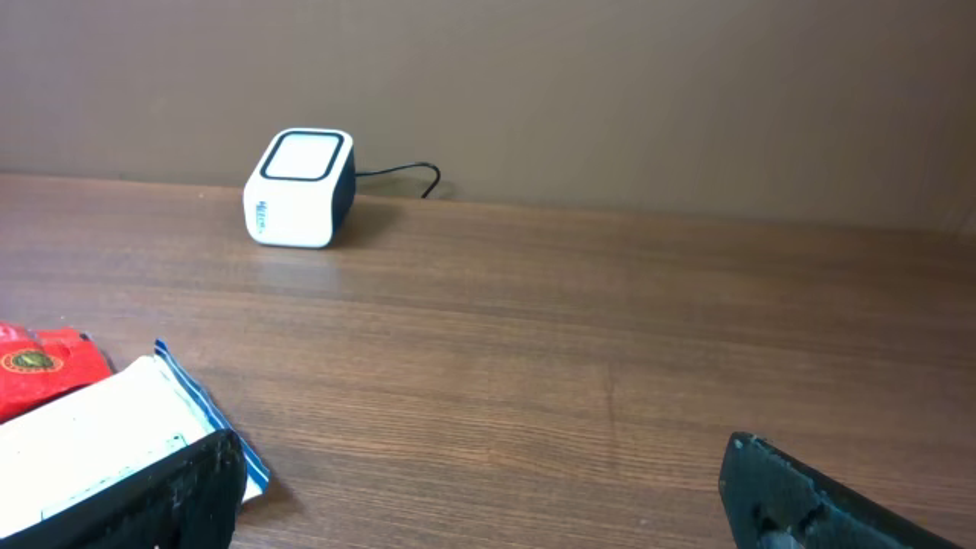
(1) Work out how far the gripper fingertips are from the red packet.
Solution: around 13.4 inches
